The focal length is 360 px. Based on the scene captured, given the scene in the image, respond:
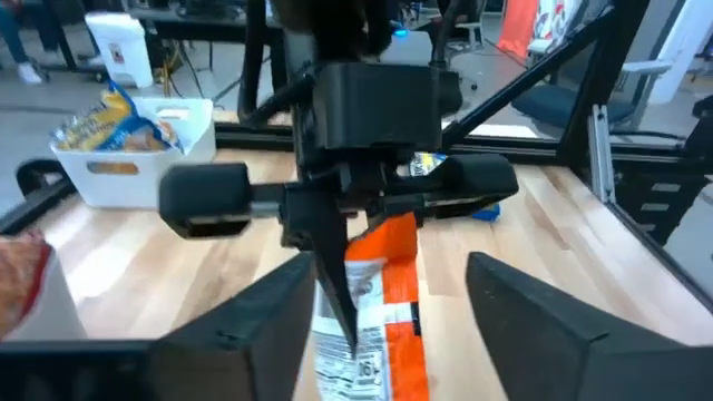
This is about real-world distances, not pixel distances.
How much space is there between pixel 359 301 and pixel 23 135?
3397mm

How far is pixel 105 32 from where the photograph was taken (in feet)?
10.41

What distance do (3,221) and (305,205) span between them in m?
0.42

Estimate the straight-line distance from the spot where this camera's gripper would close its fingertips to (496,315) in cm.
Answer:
3.3

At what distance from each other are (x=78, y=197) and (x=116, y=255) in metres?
0.15

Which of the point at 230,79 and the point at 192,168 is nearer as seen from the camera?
the point at 192,168

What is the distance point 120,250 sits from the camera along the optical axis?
15.20 inches

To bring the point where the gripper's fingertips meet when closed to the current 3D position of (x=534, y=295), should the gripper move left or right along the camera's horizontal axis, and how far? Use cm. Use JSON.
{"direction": "right", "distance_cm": 2.6}

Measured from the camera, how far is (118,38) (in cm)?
321.4

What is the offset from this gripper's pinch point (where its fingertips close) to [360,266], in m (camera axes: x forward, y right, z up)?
(0.059, -0.010, -0.010)

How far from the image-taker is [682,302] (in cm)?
35.5

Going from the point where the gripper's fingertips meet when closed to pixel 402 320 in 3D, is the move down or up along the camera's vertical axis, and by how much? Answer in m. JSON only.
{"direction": "down", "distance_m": 0.031}

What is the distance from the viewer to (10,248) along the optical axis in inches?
9.59

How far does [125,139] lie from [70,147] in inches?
2.50

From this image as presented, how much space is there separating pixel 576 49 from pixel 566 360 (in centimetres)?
57.5

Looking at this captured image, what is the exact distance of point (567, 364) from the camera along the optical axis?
0.206 feet

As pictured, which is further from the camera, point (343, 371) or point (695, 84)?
point (695, 84)

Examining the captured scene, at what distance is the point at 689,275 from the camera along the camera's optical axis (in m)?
0.38

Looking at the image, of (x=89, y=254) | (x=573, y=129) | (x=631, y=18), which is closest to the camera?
(x=89, y=254)

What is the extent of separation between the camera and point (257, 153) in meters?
0.59

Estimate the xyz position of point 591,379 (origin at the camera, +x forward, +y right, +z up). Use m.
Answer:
(0.057, 0.037, -0.028)

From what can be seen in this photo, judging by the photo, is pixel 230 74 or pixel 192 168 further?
pixel 230 74

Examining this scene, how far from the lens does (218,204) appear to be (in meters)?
0.16

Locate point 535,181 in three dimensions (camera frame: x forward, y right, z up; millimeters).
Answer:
(552, 269, 35)

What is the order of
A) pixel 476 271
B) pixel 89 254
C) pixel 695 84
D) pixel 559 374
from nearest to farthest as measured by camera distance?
1. pixel 559 374
2. pixel 476 271
3. pixel 89 254
4. pixel 695 84

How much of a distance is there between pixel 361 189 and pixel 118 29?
3.96m

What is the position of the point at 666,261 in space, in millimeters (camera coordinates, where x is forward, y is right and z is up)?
(405, 348, -65)
